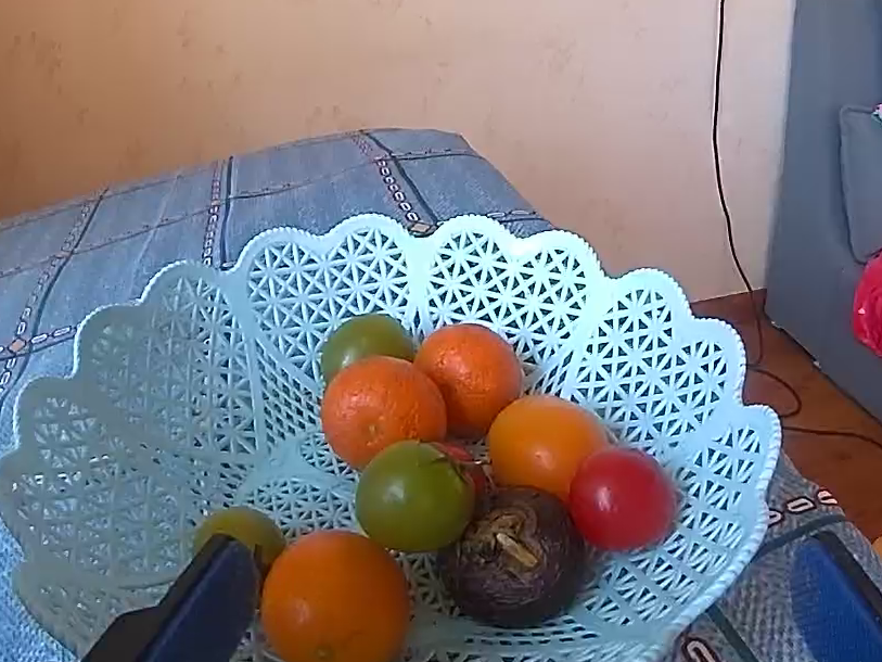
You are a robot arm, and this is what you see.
Taking the pale blue lattice basket located at <183, 409> as reference, the orange fruit located at <334, 605> appears on the right side in the photo.
the depth move for the orange fruit located at <334, 605> to reach the pale blue lattice basket located at <183, 409>, relative to the camera, is farther
The pale blue lattice basket located at <183, 409> is placed, relative to the green fruit located at <412, 493>, to the left in this shot.
Looking at the image, the green fruit located at <412, 493> is positioned relative to the orange fruit located at <334, 605> in this vertical direction: up.
Vertical direction in the photo, the orange fruit located at <334, 605> to the pale blue lattice basket located at <183, 409>: up.
